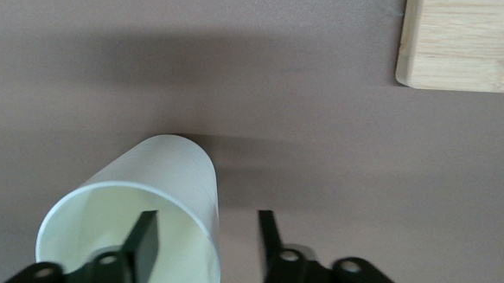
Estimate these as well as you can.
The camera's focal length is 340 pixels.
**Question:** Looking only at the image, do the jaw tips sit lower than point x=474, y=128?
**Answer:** Yes.

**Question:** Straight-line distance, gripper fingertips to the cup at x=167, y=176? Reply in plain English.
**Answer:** Measured from the fingertips, the cup at x=167, y=176 is 39 millimeters away.

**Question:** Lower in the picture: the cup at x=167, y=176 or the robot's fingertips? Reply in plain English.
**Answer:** In the picture, the robot's fingertips appear lower than the cup at x=167, y=176.

